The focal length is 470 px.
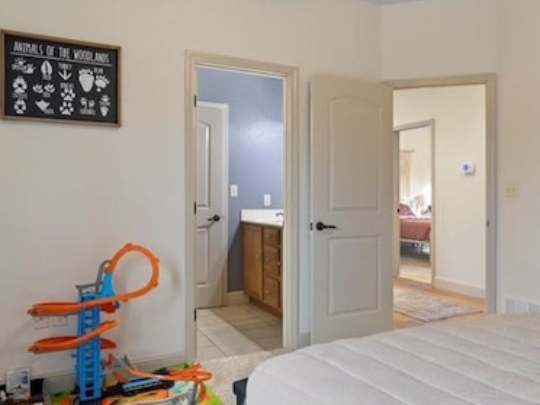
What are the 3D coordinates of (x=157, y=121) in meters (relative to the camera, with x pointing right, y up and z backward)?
(-0.70, 0.51, -3.06)

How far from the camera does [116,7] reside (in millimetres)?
2963

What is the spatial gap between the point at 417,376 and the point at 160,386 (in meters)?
1.96

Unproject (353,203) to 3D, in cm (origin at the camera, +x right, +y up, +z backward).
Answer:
(66, -1, -358)

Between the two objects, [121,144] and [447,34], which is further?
[447,34]

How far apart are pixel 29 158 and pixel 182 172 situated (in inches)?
33.3

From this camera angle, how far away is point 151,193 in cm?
305

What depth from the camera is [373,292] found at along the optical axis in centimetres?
365

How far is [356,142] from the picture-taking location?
3595 mm

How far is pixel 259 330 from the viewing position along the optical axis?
3976 mm

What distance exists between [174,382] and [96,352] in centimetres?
48

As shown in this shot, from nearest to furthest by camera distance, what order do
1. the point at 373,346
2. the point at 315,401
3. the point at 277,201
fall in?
the point at 315,401, the point at 373,346, the point at 277,201

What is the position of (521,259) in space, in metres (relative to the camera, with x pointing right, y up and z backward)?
(1.88, -0.42, -3.32)

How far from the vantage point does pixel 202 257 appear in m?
4.78

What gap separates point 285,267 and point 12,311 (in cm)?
171

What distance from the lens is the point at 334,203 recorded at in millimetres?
3510

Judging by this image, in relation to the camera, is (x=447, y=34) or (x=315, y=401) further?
(x=447, y=34)

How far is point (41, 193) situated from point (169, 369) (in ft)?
4.27

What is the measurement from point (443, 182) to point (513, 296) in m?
2.51

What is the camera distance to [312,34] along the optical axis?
356 centimetres

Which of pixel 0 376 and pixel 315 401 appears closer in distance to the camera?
pixel 315 401

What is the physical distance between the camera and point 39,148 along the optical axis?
9.13 ft

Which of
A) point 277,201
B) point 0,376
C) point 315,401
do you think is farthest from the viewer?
point 277,201
